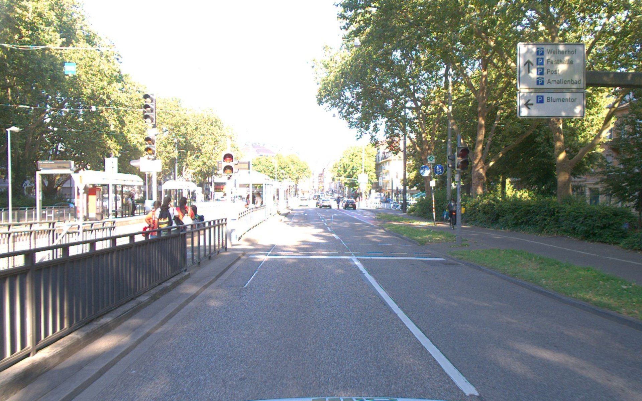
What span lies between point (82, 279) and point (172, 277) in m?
3.79

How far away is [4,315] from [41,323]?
528mm

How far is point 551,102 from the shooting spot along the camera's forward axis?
14.5m

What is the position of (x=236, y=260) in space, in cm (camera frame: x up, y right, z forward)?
(-154, -227, 1373)

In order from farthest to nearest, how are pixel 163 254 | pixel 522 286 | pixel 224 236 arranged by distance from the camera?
1. pixel 224 236
2. pixel 522 286
3. pixel 163 254

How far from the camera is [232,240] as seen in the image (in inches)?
807

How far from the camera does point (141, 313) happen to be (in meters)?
7.27

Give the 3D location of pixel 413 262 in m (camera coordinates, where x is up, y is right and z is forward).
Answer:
(-1.65, 2.30, 14.30)

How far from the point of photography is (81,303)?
585 centimetres

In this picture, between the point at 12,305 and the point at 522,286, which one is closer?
the point at 12,305

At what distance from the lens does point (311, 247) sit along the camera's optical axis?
18.5 m

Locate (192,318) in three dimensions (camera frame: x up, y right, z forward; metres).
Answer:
(-1.57, -1.81, 7.33)

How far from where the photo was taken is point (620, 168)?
110ft

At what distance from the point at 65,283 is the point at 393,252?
40.7 ft

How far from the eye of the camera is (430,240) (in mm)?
20330

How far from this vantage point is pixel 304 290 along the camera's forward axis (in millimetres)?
9615

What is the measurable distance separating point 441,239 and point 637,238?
271 inches

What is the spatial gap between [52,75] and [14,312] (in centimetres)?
3741

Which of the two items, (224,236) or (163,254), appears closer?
(163,254)

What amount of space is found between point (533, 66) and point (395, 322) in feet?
30.6

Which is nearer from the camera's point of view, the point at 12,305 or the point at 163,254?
the point at 12,305

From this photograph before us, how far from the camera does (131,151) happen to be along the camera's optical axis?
67214mm

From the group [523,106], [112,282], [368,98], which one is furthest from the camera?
[368,98]
